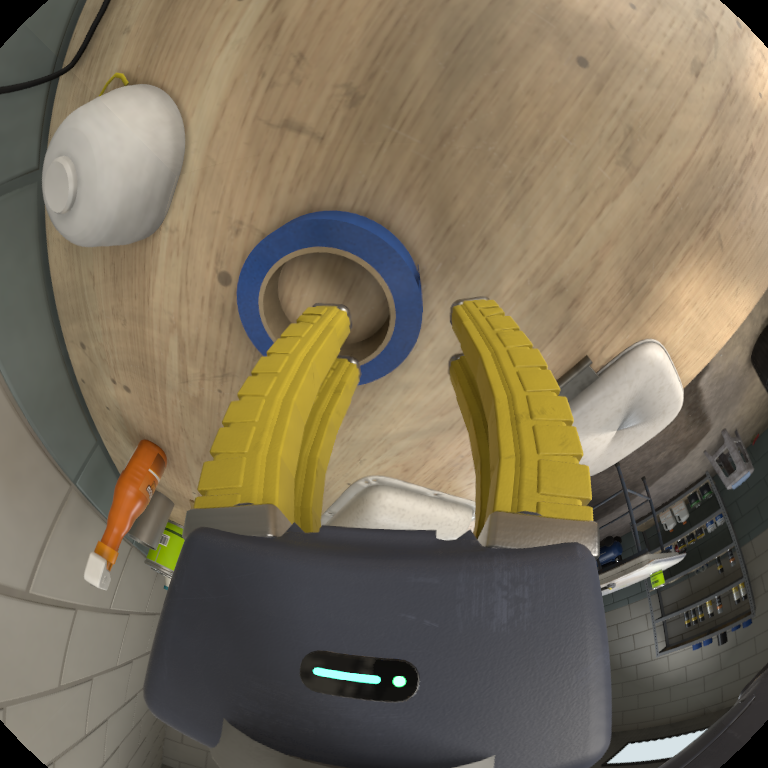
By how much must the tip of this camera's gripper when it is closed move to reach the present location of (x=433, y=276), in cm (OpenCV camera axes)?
(2.1, -4.6, 3.1)

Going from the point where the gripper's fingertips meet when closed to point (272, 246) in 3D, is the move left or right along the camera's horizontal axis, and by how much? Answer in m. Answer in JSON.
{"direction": "left", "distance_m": 0.068}

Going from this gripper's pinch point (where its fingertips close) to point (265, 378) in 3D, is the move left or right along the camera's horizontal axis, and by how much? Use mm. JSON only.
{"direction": "left", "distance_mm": 48}

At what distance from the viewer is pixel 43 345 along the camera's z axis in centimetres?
19.5

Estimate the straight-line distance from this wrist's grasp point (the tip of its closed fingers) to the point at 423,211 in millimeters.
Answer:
78

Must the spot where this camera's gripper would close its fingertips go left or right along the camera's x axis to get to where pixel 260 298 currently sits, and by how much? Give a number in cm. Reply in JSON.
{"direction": "left", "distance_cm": 8.1}

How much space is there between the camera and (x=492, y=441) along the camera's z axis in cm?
8.1

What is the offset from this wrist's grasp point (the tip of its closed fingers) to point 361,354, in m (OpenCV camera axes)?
(-0.023, -0.001, 0.052)

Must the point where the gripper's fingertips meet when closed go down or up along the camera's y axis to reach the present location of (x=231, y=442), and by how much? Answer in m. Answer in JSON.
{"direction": "down", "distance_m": 0.035}

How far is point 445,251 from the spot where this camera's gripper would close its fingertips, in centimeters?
6.7

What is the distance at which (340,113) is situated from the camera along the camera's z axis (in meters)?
0.114

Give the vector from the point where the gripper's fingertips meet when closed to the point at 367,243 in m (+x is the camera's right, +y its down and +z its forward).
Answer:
(-0.017, -0.051, -0.004)

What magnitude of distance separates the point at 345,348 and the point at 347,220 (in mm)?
93

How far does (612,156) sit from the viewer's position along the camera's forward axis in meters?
0.107

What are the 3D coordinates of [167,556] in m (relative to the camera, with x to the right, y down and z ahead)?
(-0.535, 0.426, 0.542)

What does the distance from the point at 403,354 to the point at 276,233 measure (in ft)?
0.333

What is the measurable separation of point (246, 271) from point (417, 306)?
9.9 cm

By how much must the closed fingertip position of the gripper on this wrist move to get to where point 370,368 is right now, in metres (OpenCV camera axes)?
(-0.017, 0.009, 0.050)

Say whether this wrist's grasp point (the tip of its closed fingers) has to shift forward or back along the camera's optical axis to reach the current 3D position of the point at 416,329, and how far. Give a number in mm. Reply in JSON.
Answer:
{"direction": "forward", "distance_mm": 28}

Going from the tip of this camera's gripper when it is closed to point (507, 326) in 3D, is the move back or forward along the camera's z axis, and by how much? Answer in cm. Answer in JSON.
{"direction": "back", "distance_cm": 3.7}
